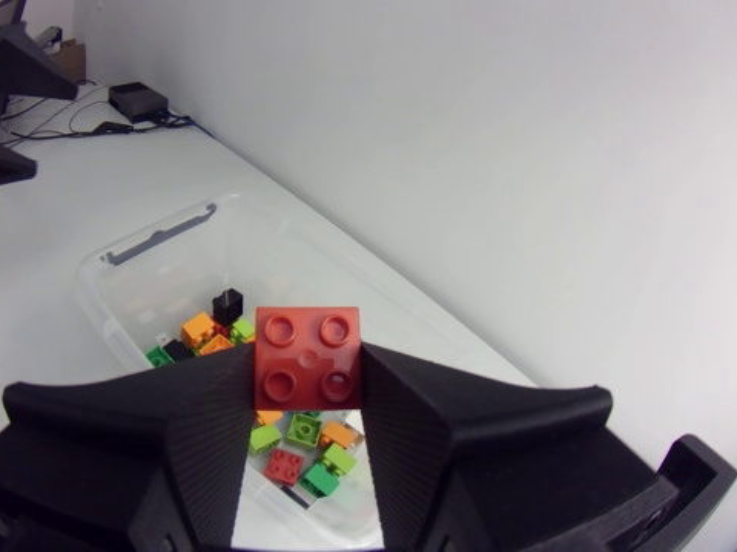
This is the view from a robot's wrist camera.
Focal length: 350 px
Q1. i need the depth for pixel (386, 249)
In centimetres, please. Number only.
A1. 61.8

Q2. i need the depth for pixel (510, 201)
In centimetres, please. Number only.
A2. 45.4

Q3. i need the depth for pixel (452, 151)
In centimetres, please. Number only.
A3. 47.1

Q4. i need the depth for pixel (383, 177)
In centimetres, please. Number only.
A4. 55.9

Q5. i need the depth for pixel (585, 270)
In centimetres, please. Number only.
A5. 42.2

